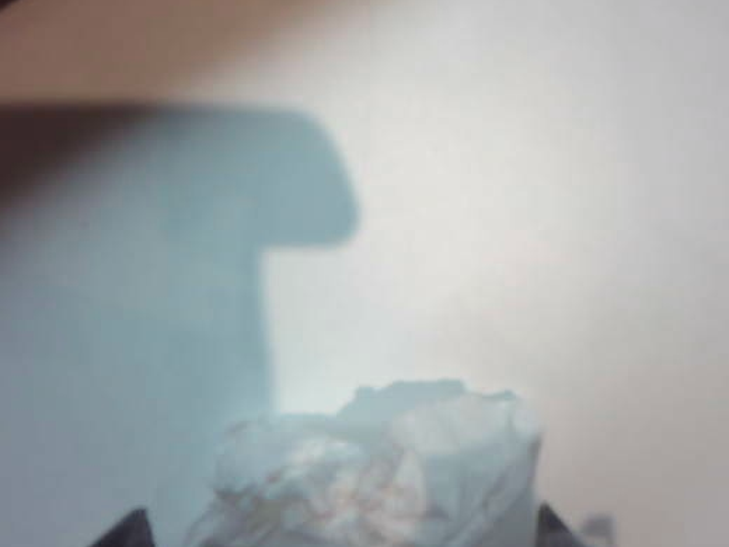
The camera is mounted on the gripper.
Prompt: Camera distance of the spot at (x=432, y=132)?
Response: around 13.3 centimetres

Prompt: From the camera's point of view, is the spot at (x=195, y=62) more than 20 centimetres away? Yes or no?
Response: no

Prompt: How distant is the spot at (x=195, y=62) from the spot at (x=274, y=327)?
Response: around 5.6 centimetres

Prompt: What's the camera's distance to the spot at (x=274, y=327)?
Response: around 13.7 centimetres

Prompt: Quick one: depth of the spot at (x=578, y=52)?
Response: around 13.3 centimetres

